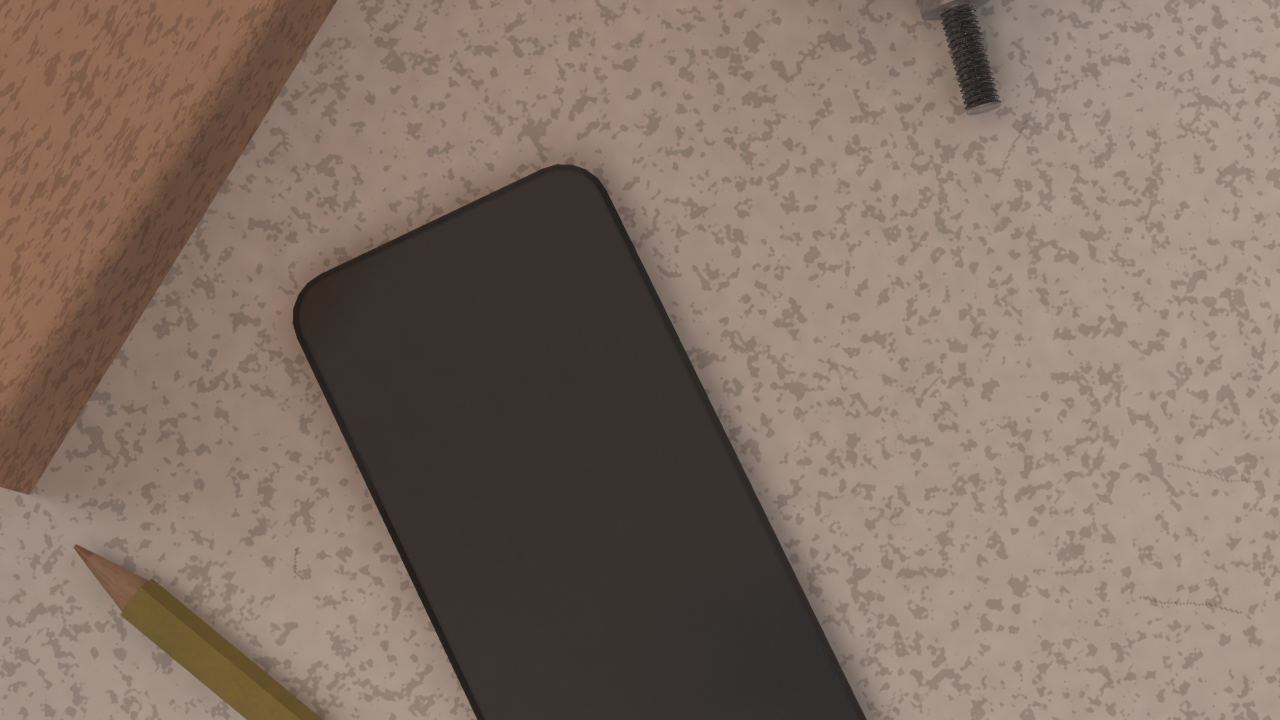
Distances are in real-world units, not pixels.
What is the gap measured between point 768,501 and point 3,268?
17.4cm

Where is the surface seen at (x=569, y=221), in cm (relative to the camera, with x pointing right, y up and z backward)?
(-1.5, 2.9, -51.3)

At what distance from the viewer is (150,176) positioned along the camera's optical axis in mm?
469

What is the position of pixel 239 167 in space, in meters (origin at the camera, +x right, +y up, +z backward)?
(-0.086, 0.041, -0.522)

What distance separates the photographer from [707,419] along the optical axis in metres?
0.508

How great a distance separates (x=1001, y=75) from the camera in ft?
1.724

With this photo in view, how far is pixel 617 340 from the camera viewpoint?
20.07 inches

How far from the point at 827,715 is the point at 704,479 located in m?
0.055

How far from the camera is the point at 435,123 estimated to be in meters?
0.524

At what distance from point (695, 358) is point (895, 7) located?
8.8 cm

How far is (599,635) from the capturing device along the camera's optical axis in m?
0.502

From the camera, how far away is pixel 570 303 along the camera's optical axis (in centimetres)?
51.1

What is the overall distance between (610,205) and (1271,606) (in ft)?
0.536

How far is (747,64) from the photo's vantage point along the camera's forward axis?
0.525 m

